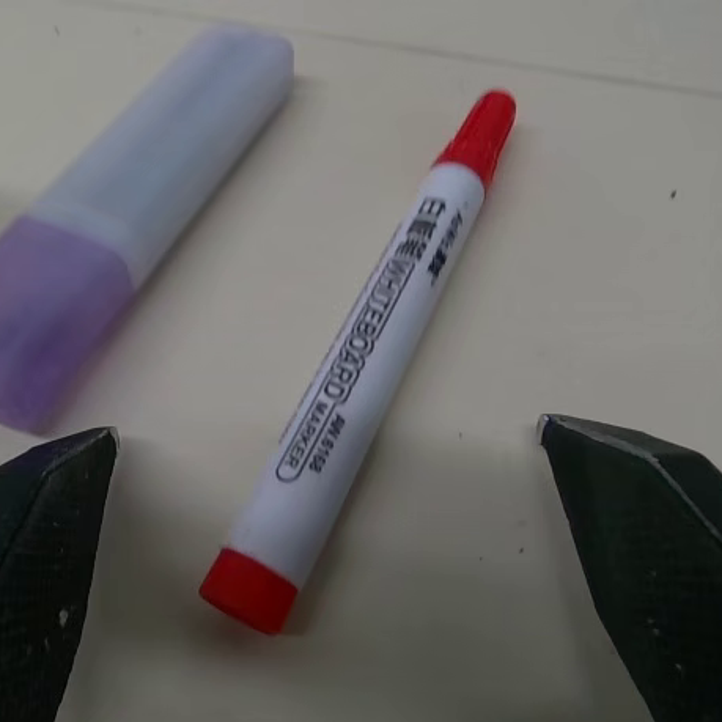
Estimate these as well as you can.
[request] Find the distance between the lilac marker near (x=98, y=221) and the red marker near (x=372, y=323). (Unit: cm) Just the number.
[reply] 5.5
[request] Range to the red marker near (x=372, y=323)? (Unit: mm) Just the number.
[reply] 112
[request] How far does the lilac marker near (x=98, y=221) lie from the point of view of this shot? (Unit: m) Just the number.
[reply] 0.118
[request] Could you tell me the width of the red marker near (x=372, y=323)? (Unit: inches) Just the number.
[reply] 0.5
